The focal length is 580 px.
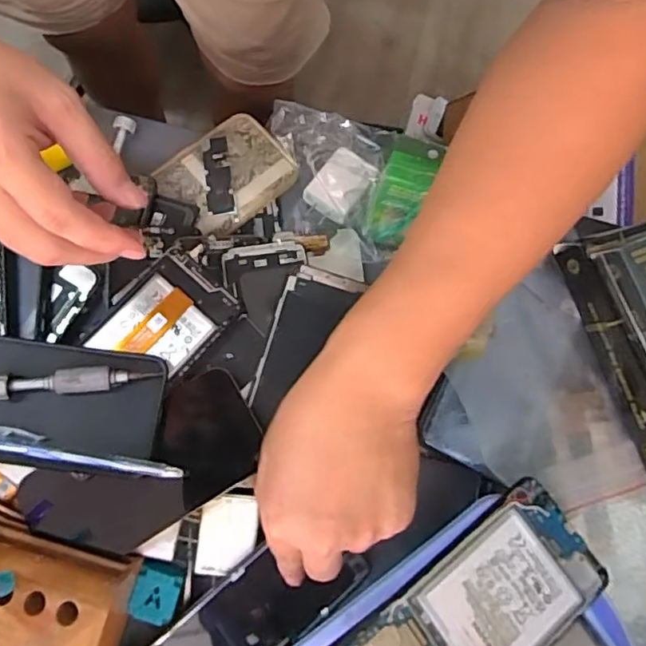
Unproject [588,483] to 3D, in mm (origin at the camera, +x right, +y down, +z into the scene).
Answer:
(185, 109, 451)

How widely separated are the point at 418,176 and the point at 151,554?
30.4 centimetres

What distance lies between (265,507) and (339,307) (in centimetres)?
16.1

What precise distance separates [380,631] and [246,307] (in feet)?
0.72

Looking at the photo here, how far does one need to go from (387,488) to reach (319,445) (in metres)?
0.04

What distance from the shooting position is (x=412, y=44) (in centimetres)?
129.9

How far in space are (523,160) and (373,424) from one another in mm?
156

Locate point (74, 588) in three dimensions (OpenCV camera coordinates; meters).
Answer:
(-0.138, 0.143, 0.332)

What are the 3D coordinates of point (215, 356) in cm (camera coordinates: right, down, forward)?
(-8.0, 2.2, 42.8)

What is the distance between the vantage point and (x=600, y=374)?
460mm

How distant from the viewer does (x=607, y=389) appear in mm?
460

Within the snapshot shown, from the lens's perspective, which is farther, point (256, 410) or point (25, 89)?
point (256, 410)

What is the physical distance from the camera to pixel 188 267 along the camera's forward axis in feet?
1.40

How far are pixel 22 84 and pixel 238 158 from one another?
8.46 inches

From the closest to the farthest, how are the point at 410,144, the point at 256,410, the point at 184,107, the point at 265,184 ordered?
the point at 410,144 → the point at 256,410 → the point at 265,184 → the point at 184,107

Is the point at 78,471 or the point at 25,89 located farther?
the point at 78,471

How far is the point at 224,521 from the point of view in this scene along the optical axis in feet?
1.58

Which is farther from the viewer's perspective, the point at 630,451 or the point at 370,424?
the point at 630,451

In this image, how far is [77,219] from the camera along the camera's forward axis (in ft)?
0.95

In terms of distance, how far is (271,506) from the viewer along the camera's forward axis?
0.34m

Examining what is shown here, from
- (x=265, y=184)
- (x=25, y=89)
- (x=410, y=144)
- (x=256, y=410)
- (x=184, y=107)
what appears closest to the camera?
(x=25, y=89)

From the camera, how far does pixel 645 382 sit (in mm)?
433

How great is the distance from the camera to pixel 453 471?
468 mm
